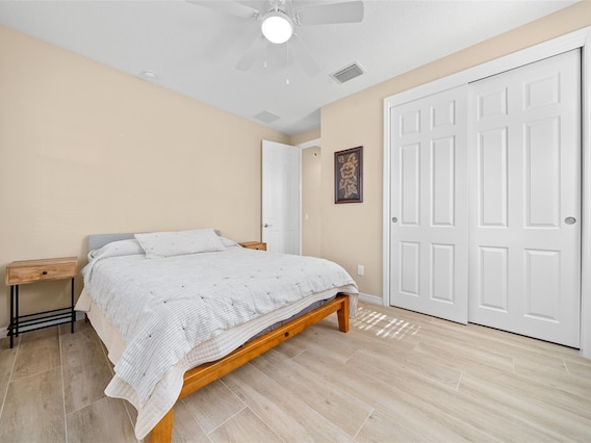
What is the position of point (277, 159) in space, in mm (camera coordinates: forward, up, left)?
(4398, 1090, 310)

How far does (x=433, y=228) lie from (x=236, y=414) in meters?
2.37

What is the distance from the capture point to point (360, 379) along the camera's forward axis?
1.59 metres

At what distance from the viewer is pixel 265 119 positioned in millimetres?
4013

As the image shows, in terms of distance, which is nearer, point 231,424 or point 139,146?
point 231,424

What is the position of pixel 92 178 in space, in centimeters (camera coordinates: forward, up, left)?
(269, 45, 212)

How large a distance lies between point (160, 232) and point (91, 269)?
0.83 meters

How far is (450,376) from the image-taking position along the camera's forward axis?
1593mm

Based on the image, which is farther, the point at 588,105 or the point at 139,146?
the point at 139,146

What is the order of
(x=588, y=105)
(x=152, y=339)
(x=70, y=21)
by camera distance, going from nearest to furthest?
(x=152, y=339) → (x=588, y=105) → (x=70, y=21)

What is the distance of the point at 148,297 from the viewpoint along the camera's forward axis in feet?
4.35

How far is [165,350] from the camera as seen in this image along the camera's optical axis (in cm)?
108

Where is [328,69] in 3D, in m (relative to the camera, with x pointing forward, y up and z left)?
(2.66, 1.63, -0.36)

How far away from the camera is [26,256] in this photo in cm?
234

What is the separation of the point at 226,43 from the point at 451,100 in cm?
224

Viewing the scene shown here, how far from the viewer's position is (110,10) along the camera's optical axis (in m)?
2.01

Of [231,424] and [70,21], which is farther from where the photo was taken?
[70,21]

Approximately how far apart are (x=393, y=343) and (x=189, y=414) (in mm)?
1542

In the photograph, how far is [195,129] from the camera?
3467 mm

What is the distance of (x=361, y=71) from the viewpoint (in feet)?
8.87

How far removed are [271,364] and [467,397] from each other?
1213 millimetres

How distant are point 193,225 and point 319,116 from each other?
8.27 ft

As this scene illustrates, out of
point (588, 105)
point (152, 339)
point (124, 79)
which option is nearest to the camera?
point (152, 339)
